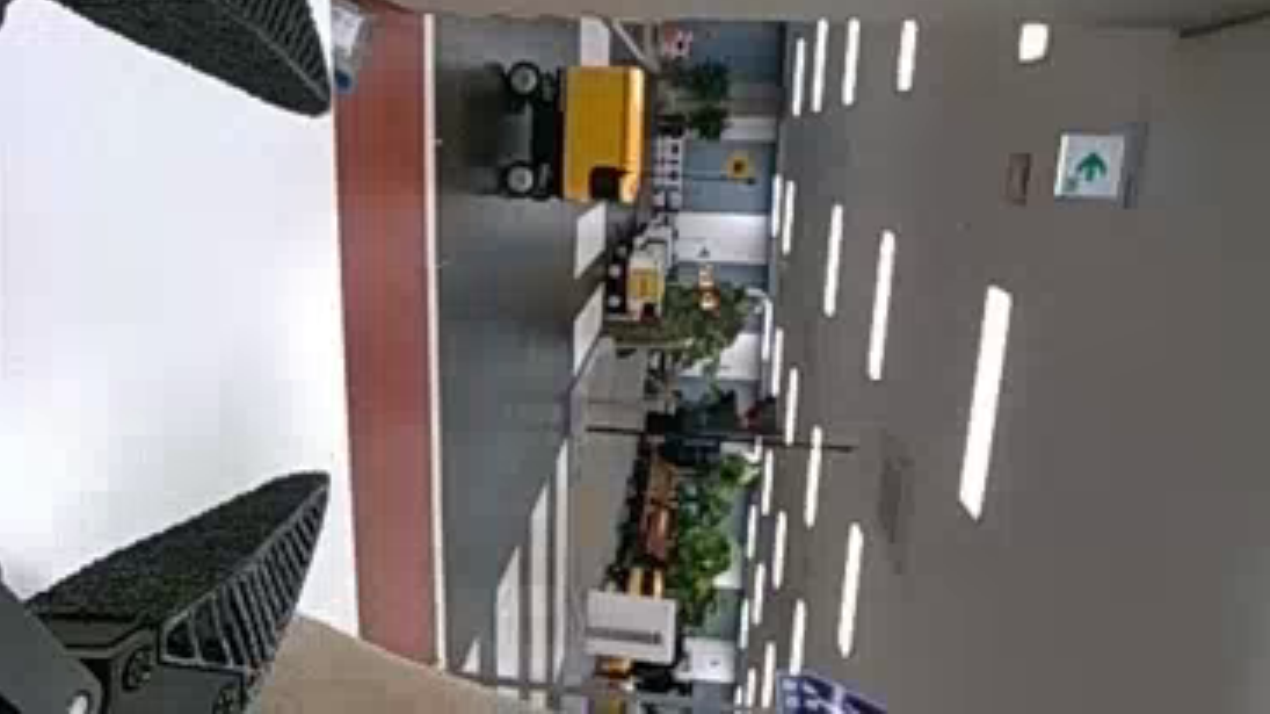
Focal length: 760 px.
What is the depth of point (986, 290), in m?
4.202
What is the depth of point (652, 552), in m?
10.820
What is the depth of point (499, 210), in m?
4.228
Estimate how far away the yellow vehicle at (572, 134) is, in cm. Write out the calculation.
Actual size ≈ 70.8 cm
Endpoints: (570, 200), (575, 67)
Apparent size = √((575 - 570)² + (200 - 67)²) = 133 px
Depth = focal length × actual size / apparent size = 760 × 70.8 / 133 = 404.6 cm
